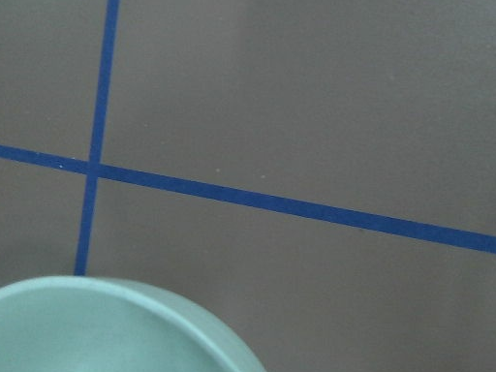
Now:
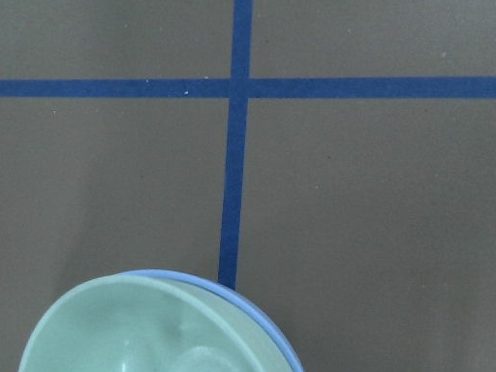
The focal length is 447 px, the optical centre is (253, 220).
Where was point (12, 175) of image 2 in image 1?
out of view
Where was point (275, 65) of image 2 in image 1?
[119, 152]
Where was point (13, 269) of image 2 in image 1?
out of view
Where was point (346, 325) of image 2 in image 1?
hidden
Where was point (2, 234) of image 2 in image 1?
out of view
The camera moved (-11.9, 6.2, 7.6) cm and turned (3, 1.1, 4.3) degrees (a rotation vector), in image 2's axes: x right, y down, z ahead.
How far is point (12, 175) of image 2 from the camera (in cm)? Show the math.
Match in image 1: out of view, so can't triangulate
Depth by eye ≈ 29.5 cm
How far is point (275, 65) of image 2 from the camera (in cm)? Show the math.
Match in image 1: (119, 152)
Lens distortion: small
Corrected for the turn = (119, 152) rotated by (-3, -1.1, -4.3) degrees = (107, 186)
Shift in x = 107 - 275 = -168 px
Pixels from centre = 107 - 253 = -146 px
Depth = (focal length * move right - pixels from centre * move ahead) / shift = (447 * (-11.9) - (-146) * 7.6) / (-168) = (-5319.3 - (-1109.6)) / (-168) = -4209.7 / (-168) = 25.1 cm
